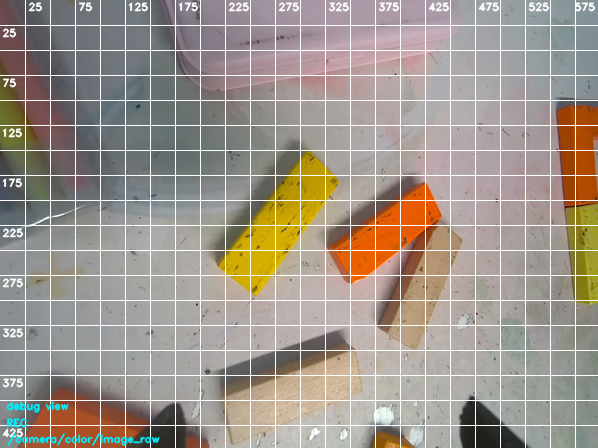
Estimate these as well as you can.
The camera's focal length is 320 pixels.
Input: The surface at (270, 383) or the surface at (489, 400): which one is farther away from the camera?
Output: the surface at (489, 400)
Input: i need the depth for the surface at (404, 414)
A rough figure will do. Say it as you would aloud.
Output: twenty-four centimetres
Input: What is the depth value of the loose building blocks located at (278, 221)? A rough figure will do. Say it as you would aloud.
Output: twenty centimetres
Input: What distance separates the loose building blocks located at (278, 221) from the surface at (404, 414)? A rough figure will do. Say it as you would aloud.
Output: seventeen centimetres
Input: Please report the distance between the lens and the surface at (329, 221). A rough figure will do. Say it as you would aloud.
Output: twenty-two centimetres
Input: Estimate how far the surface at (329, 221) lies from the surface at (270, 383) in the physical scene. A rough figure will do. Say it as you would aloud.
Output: ten centimetres
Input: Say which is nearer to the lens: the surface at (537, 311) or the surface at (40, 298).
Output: the surface at (40, 298)
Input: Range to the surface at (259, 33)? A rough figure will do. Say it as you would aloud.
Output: eighteen centimetres
